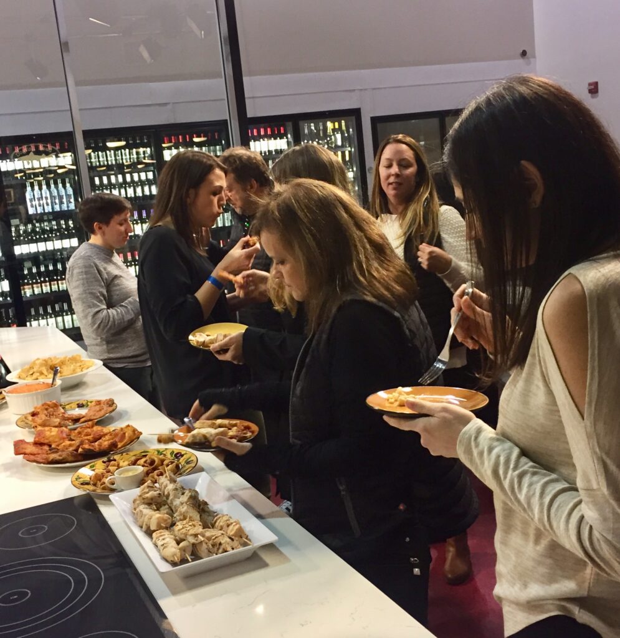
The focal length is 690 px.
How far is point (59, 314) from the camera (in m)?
5.627
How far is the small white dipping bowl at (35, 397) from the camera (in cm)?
226.0
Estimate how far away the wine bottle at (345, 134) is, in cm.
609.4
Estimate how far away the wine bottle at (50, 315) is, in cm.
556.2
